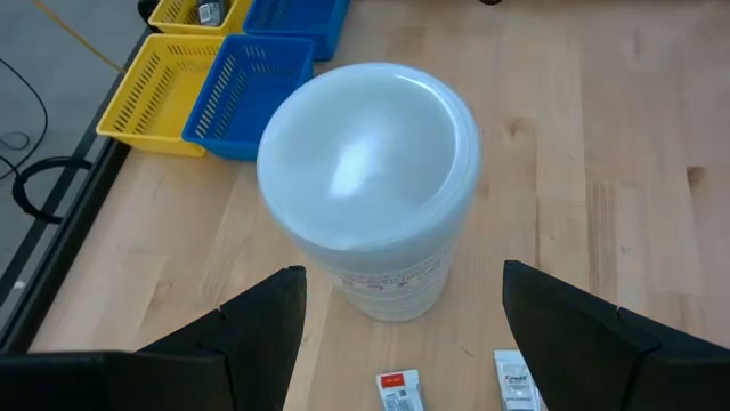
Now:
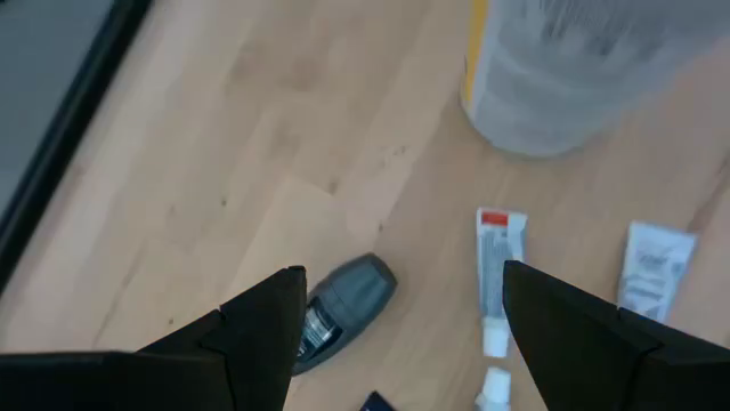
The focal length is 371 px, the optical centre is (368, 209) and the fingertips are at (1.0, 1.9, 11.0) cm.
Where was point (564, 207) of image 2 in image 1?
[442, 352]
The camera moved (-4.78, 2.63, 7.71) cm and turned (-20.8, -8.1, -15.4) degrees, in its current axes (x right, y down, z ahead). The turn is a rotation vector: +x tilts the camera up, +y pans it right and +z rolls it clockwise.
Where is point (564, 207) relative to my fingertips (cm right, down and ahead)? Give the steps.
In image 1: (442, 352)
Lens distortion: small
Corrected for the turn = (442, 352) rotated by (20.8, 8.1, 15.4) degrees = (469, 235)
Disparity in x = 469 − 564 = -95 px
Pixels from centre = 469 − 368 = 101 px
Depth = (focal length × move right − pixels from centre × move ahead) ÷ disparity = (371 × (-4.78) − 101 × 7.71) ÷ (-95) = (-1773.38 − 778.71) ÷ (-95) = -2552.09 ÷ (-95) = 26.9 cm
Right of the camera = (x − centre x) × depth ÷ focal length = (564 − 368) × 26.9 ÷ 371 = 14.2 cm
Down from the camera = (y − centre y) × depth ÷ focal length = (207 − 209) × 26.9 ÷ 371 = -0.1 cm
Offset = (right, down, depth) − fingertips = (14.2, -0.1, 26.9) − (1.0, 1.9, 11.0) = (13.2, -2.0, 15.9) cm
Would the fingertips close on that exact spot? no
